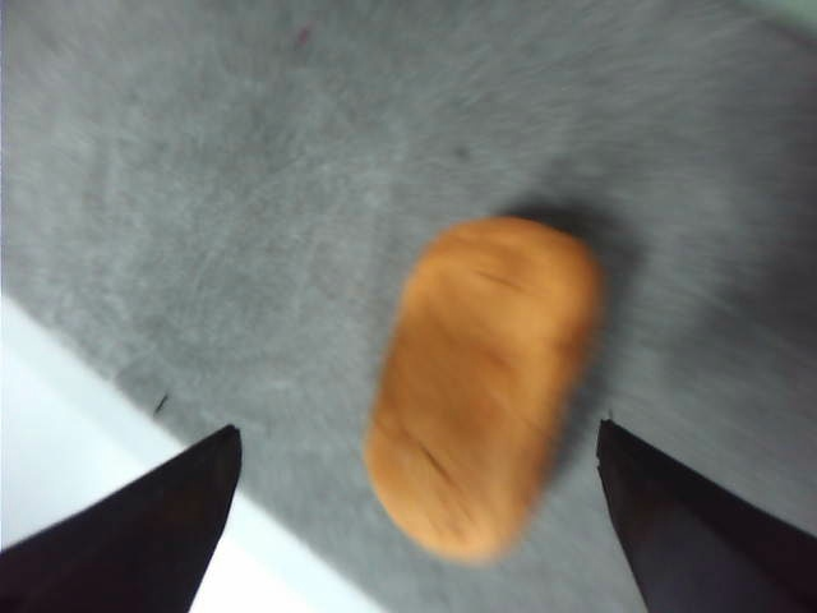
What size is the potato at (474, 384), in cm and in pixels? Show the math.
True span ~ 8.1 cm
Edges: (419, 542), (531, 222)
Span in pixels = sqrt((531 - 419)**2 + (542 - 222)**2) = 339 px
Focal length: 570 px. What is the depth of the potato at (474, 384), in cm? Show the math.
Depth = focal length * true span / span in pixels = 570 * 8.1 / 339 = 13.6 cm
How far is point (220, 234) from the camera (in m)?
0.198
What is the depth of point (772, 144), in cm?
15.3
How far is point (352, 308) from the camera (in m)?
0.188
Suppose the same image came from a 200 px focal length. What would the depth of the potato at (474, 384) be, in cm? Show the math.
Depth = focal length * true span / span in pixels = 200 * 8.1 / 339 = 4.8 cm
